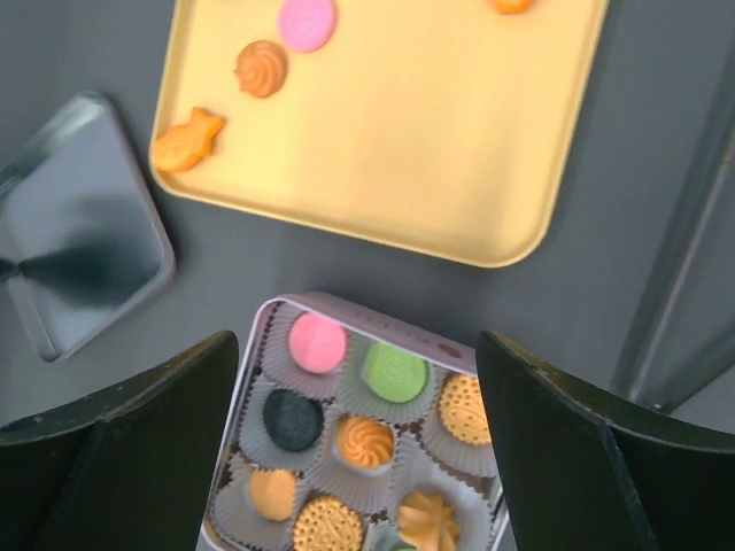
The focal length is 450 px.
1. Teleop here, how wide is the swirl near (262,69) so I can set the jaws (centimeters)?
3.8 centimeters.
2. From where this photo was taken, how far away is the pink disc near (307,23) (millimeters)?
321 millimeters.
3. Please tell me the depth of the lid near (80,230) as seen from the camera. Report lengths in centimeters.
40.1 centimeters.
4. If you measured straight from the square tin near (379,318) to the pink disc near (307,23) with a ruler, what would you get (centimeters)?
21.8 centimeters.
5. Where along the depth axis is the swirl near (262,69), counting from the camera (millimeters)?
326 millimeters.
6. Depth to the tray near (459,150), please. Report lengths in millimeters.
298 millimeters.
